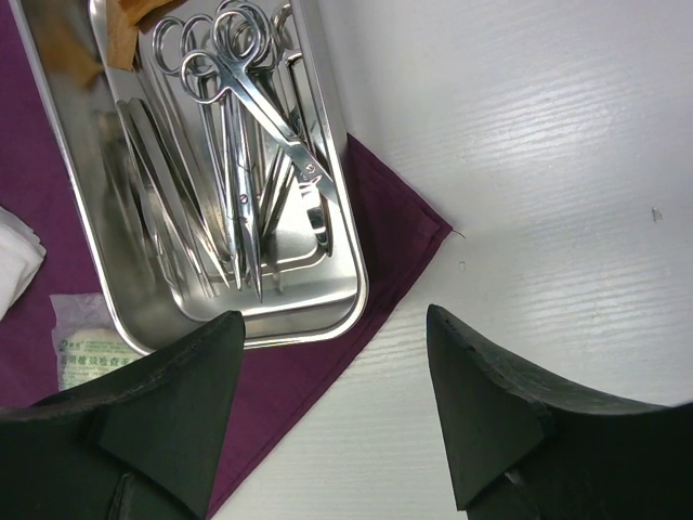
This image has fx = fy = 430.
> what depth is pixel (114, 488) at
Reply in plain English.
6.8 cm.
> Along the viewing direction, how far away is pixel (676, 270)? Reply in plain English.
It's roughly 19.8 cm from the lens.
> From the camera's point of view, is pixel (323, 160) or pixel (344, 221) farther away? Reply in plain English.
Pixel (323, 160), by depth.
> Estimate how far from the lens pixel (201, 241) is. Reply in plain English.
About 26.9 cm from the camera.
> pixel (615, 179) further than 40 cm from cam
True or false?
False.
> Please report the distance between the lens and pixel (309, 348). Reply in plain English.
That's 26.1 cm.
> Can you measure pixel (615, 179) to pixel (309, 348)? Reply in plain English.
The distance is about 18.5 cm.
